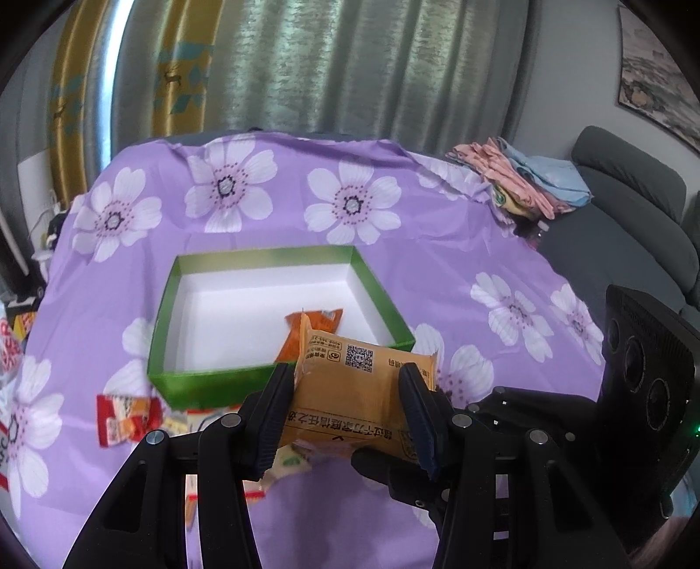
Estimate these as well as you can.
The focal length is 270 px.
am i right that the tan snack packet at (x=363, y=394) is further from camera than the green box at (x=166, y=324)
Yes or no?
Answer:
no
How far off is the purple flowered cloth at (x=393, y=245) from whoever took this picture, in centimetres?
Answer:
approximately 56.0 cm
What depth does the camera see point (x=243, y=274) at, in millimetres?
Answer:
approximately 372 mm
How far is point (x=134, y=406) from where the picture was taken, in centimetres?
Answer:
approximately 19.7 cm
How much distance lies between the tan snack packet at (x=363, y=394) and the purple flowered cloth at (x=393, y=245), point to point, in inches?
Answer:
approximately 19.0 in
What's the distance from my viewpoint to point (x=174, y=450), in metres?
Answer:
approximately 0.062 m
